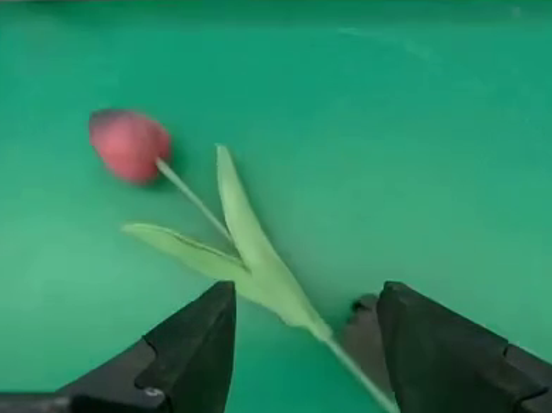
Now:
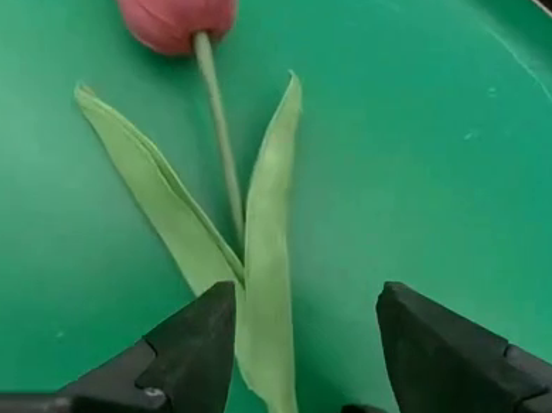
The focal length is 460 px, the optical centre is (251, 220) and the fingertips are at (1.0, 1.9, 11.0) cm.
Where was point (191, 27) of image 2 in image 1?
[151, 160]
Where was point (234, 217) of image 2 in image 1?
[229, 242]
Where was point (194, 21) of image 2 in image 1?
[150, 157]
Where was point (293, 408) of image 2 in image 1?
[322, 322]
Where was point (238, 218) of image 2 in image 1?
[231, 239]
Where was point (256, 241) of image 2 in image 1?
[242, 243]
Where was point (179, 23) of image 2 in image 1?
[144, 164]
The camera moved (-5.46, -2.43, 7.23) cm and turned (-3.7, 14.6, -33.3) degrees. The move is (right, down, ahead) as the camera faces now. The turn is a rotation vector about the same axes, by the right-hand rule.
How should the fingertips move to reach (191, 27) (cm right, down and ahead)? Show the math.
Match in image 1: (151, 160)
Lens distortion: small
Without the rotation = (151, 160) rotated by (3.7, -14.6, 33.3) degrees = (88, 40)
Shift in x = 88 - 191 = -103 px
Pixels from centre = 88 - 251 = -163 px
Depth = (focal length · move right - pixels from centre · move ahead) / shift = (460 · (-5.46) - (-163) · 7.23) / (-103) = (-2511.6 - (-1178.49)) / (-103) = -1333.11 / (-103) = 12.9 cm
Right of the camera = (x - centre x) · depth / focal length = (191 - 251) · 12.9 / 460 = -1.7 cm
Down from the camera = (y - centre y) · depth / focal length = (27 - 220) · 12.9 / 460 = -5.4 cm
Offset = (right, down, depth) - fingertips = (-1.7, -5.4, 12.9) - (1.0, 1.9, 11.0) = (-2.7, -7.3, 1.9) cm
If I closed now, would that point be between the fingertips? no
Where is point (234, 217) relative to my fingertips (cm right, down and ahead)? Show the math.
Match in image 1: (229, 242)
Lens distortion: small
Without the rotation = (229, 242) rotated by (3.7, -14.6, 33.3) degrees = (114, 163)
Shift in x = 114 - 234 = -120 px
Pixels from centre = 114 - 251 = -137 px
Depth = (focal length · move right - pixels from centre · move ahead) / shift = (460 · (-5.46) - (-137) · 7.23) / (-120) = (-2511.6 - (-990.51)) / (-120) = -1521.09 / (-120) = 12.7 cm
Right of the camera = (x - centre x) · depth / focal length = (234 - 251) · 12.7 / 460 = -0.5 cm
Down from the camera = (y - centre y) · depth / focal length = (217 - 220) · 12.7 / 460 = -0.1 cm
Offset = (right, down, depth) - fingertips = (-0.5, -0.1, 12.7) - (1.0, 1.9, 11.0) = (-1.5, -2.0, 1.7) cm
If I closed now, would that point be between the fingertips? no
